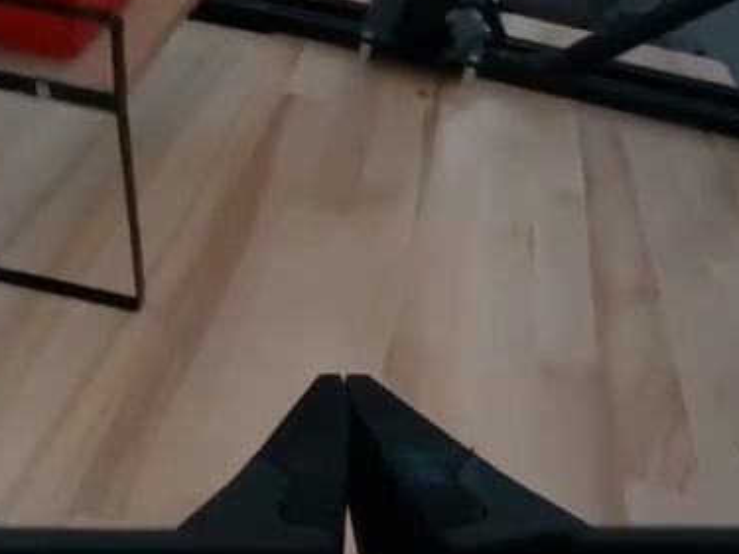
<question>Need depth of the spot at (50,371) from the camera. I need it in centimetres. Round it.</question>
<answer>33 cm</answer>
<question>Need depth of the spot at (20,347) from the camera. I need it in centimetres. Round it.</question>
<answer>34 cm</answer>
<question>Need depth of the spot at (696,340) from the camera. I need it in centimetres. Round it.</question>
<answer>47 cm</answer>
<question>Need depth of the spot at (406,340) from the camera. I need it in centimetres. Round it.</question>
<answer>41 cm</answer>
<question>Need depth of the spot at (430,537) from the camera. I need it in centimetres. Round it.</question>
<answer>6 cm</answer>
